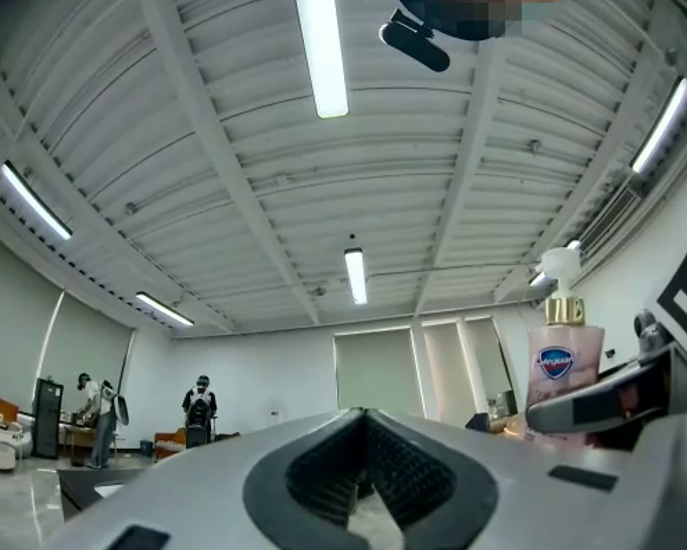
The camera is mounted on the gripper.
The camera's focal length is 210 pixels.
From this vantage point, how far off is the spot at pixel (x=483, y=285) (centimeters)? Depth: 352.3 cm.
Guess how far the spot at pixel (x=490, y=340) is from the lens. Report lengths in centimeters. Around 367.3 cm.
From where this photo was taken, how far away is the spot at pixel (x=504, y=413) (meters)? Somewhere near 2.853 m.
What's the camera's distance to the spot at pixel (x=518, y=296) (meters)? The depth is 3.694 m.
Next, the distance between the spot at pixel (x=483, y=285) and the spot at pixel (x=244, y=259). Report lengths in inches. About 160.3 in, straight-line.
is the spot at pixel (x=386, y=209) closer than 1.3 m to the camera No.
